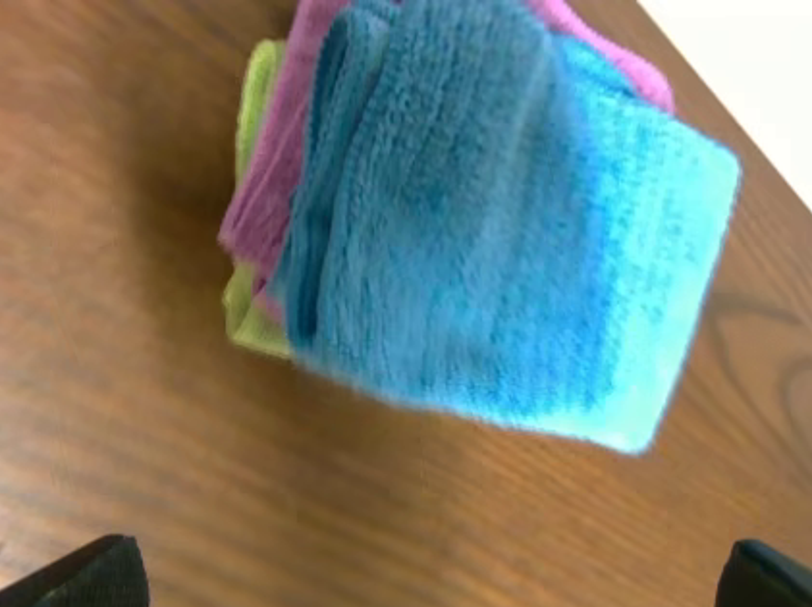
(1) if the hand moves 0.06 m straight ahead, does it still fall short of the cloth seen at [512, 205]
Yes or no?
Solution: yes
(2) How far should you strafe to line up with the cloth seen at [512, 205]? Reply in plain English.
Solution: The left/right gap between the gripper fingers and the cloth seen at [512, 205] measures 0.025 m to the right.
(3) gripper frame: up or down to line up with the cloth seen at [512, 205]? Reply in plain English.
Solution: In the gripper's own frame, the vertical direction toward the cloth seen at [512, 205] is up.
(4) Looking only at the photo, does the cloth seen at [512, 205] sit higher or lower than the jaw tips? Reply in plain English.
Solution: In the photo, the cloth seen at [512, 205] appears higher than the jaw tips.
